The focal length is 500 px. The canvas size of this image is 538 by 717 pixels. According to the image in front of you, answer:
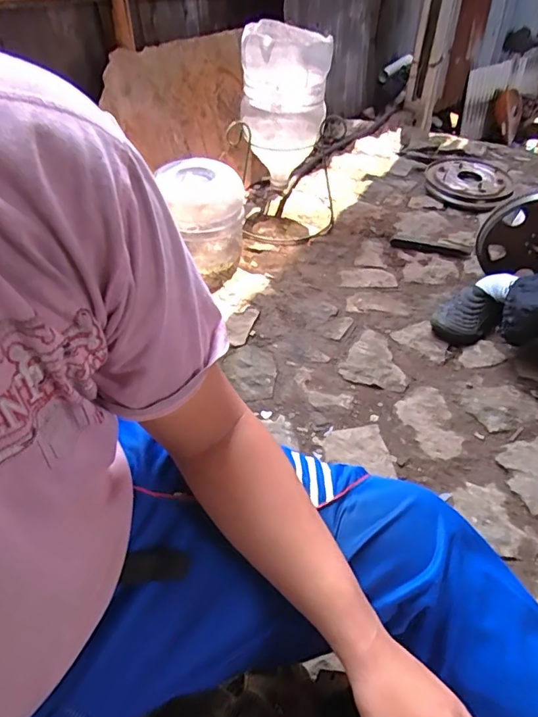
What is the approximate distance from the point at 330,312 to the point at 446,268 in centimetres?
44.1

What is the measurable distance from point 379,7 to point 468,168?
868 millimetres

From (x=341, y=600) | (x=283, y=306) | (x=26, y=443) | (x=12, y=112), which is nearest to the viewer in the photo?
(x=12, y=112)

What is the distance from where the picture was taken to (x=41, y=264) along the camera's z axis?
0.250 metres

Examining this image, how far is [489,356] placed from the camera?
1.252 m

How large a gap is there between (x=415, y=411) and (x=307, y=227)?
0.790m

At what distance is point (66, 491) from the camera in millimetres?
351

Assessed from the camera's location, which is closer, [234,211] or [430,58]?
[234,211]

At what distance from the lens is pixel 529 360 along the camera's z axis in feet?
4.075

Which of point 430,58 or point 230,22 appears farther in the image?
point 430,58

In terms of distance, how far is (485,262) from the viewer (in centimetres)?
144.7

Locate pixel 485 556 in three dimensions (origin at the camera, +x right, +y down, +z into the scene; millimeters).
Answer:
(254, 233, 587)

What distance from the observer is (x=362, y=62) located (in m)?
2.252

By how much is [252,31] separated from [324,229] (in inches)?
23.43

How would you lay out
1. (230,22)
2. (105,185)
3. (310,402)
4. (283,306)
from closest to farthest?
(105,185)
(310,402)
(283,306)
(230,22)

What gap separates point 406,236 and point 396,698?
1.384 metres

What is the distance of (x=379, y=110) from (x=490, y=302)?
1.653 meters

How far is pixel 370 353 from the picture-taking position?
4.036 feet

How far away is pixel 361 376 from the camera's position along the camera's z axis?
3.882 ft

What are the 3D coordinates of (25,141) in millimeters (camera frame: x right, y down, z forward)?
(-112, -100, 230)

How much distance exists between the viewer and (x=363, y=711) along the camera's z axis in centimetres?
43.8

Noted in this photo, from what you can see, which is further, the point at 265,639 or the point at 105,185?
the point at 265,639

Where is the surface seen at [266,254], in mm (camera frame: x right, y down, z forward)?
(-7, -319, 1530)
